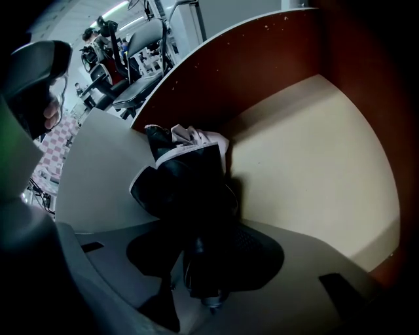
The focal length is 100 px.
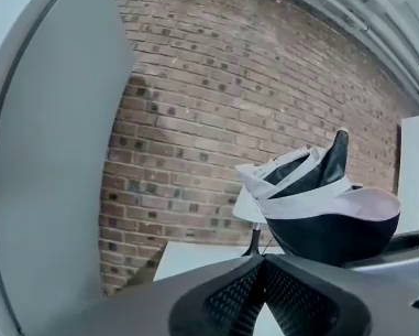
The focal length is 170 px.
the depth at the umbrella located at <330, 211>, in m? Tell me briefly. 0.087m or so.
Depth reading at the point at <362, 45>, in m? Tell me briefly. Roughly 0.949m.
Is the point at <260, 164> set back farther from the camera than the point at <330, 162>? yep
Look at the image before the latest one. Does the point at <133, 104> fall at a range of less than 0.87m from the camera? yep
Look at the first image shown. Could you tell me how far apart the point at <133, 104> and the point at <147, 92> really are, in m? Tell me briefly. Best guess: 0.101m.
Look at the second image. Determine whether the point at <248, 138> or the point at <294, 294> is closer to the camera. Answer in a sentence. I'd say the point at <294, 294>.
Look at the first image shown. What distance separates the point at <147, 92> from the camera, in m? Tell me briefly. About 0.418m.
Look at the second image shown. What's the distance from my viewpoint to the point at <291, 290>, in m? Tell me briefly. Depth: 0.066m.
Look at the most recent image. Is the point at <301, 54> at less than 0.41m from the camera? nope
